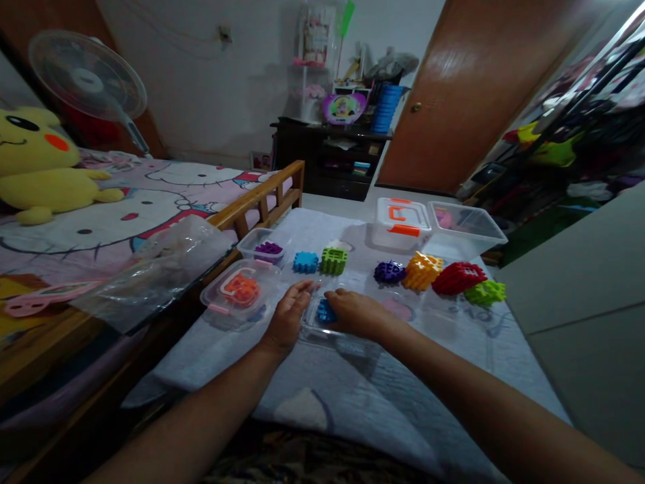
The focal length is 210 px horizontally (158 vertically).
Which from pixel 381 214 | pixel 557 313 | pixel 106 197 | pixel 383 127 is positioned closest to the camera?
pixel 381 214

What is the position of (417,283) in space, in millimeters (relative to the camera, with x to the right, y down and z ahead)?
(211, 122, 475)

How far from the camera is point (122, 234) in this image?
0.65 metres

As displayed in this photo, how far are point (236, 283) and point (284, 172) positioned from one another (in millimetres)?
652

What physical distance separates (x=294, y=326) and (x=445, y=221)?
1280 millimetres

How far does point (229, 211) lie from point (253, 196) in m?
0.13

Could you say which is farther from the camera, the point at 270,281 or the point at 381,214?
the point at 381,214

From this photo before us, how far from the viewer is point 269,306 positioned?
1.360 ft

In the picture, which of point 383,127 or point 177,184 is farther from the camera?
point 383,127

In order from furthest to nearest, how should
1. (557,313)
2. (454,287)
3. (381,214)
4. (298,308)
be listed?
(557,313) → (381,214) → (454,287) → (298,308)

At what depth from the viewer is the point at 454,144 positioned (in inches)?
75.59

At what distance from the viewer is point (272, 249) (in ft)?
1.53

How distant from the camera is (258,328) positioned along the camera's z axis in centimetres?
37.6

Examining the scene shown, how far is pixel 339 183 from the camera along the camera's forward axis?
1.86 meters

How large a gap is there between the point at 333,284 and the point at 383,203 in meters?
0.35

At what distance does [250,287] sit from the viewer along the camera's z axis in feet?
1.25

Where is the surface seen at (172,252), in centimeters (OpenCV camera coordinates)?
(-29.4, 2.7, 39.8)

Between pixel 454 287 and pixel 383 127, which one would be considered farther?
pixel 383 127

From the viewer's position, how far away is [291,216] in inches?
27.71

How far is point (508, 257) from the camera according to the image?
139.2 cm

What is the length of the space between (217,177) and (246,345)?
103.8cm

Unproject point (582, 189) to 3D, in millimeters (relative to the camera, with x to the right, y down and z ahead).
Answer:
(1205, -327, 1005)

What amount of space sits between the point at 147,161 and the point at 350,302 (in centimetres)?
150.6
